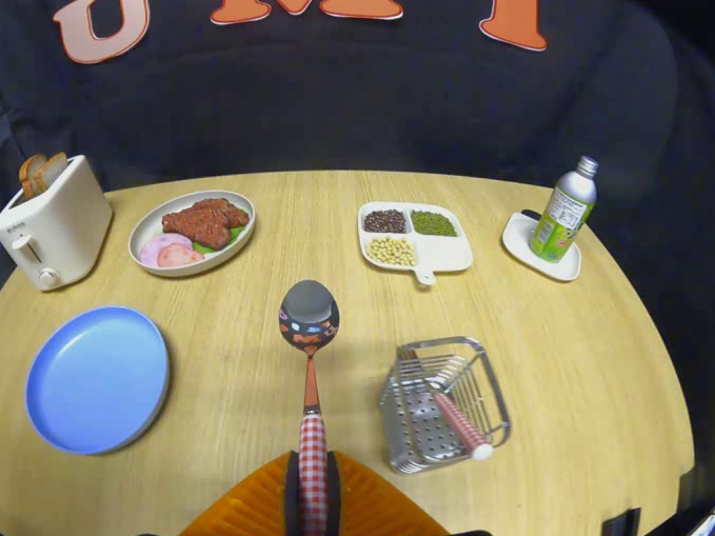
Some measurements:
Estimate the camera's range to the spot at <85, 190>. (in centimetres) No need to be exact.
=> That's 42 cm.
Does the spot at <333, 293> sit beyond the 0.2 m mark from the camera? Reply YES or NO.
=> YES
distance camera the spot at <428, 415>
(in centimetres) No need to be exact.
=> 29 cm.
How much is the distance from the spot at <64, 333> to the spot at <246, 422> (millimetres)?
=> I'd say 269 mm.
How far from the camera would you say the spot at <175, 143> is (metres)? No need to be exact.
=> It's about 0.65 m away.
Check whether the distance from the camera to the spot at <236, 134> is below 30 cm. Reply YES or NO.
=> NO
